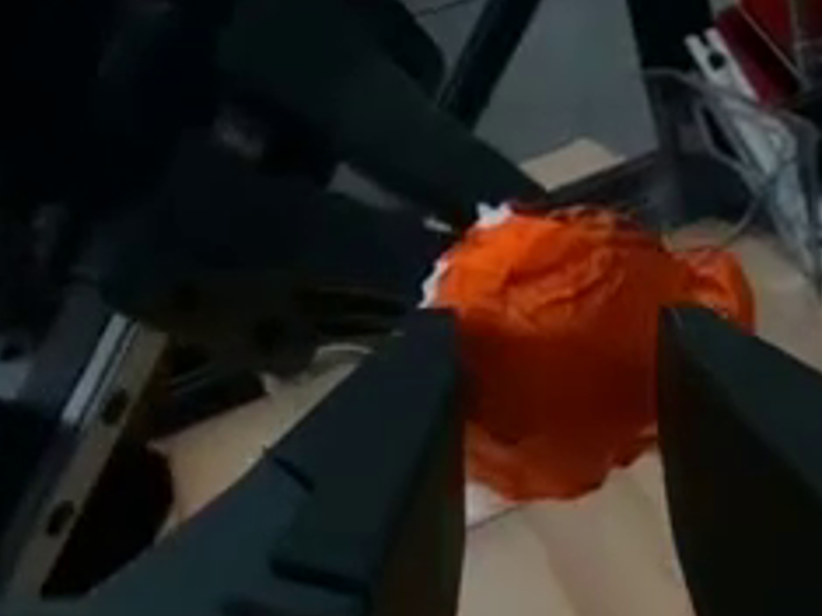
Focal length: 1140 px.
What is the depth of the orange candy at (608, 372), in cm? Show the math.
Real size: about 2.5 cm
Endpoints: (572, 212), (629, 461)
Size in the image = sqrt((629 - 572)^2 + (461 - 212)^2) = 255 px
Depth = focal length * real size / size in the image = 1140 * 2.5 / 255 = 11.2 cm
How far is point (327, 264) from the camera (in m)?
0.17
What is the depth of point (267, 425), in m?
0.58
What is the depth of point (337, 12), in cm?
17.8
